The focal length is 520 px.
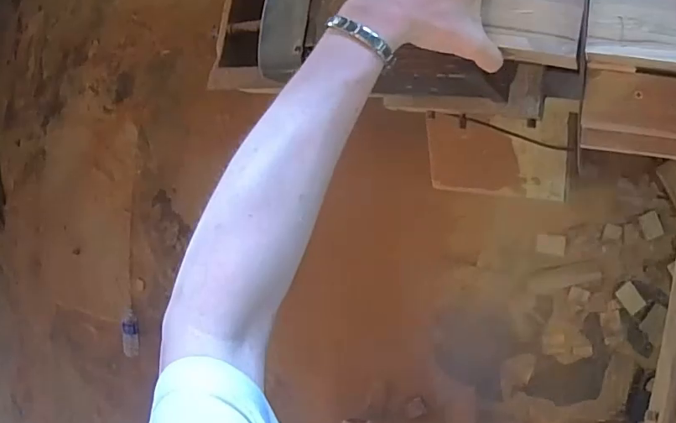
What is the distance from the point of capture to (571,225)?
3.493 ft

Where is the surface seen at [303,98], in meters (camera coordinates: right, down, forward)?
(-0.023, -0.069, 0.315)

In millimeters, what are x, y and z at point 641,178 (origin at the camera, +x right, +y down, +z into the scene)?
(672, -83, 1014)

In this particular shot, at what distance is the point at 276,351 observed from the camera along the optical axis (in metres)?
1.459

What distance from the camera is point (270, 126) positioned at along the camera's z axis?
0.308 m

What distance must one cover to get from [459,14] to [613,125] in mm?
148

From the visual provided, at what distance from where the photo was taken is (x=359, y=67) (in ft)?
1.055

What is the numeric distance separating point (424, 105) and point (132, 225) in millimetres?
1386

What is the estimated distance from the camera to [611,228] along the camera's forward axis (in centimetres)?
103.6

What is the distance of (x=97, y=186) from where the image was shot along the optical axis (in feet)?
6.326

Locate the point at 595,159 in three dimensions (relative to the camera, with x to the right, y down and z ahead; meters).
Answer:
(0.578, -0.126, 1.065)

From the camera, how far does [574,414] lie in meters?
1.075

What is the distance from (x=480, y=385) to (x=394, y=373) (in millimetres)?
233

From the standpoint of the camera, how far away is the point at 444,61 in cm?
46.4

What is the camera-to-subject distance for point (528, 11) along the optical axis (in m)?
0.363
